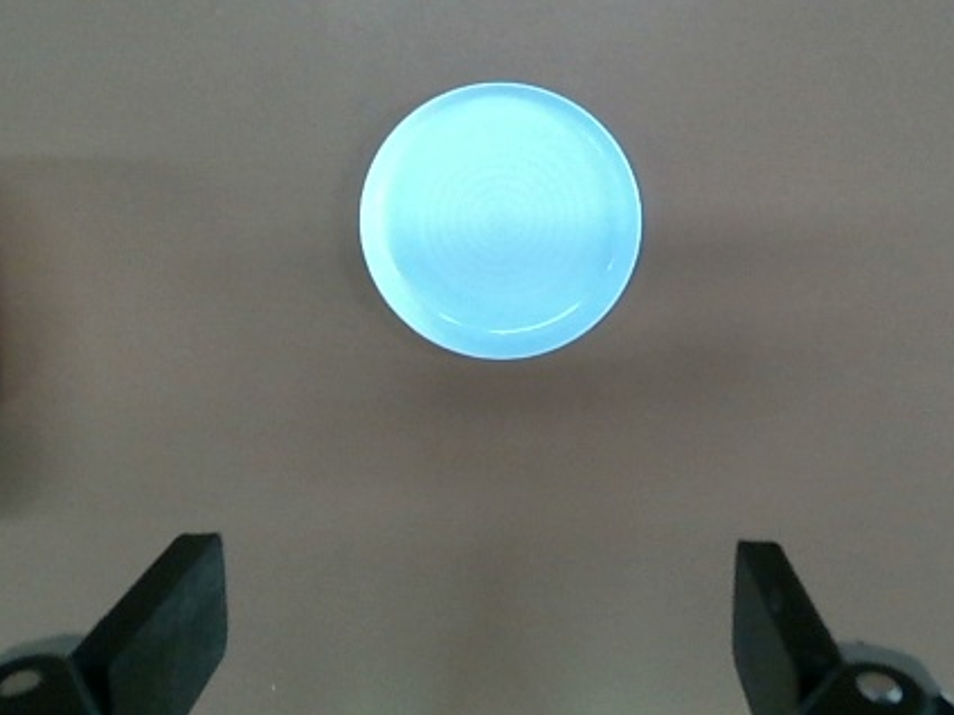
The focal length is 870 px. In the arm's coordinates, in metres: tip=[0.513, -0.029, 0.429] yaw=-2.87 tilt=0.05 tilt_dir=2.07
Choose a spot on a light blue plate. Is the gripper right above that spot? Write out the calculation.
Light blue plate: at (502, 196)
Where the gripper would land: (515, 226)
Error right in the picture: about -0.008 m
Error up in the picture: about 0.021 m
Picture right, in the arm's axes = (cos(yaw), sin(yaw)) = (cos(-2.87), sin(-2.87)) = (-0.963, -0.268)
Picture up, in the arm's axes = (-sin(yaw), cos(yaw)) = (0.268, -0.963)
Move = error right * picture right + error up * picture up = -0.008 * (-0.963, -0.268) + 0.021 * (0.268, -0.963) = (0.013, -0.018) m
New position = tip + move = (0.513, -0.029) + (0.013, -0.018) = (0.526, -0.047) m
Distance to move = sqrt(0.013^2 + (-0.018)^2) = 0.022 m
Lined up (within 0.02 m)? 0.022 >= 0.02, so no
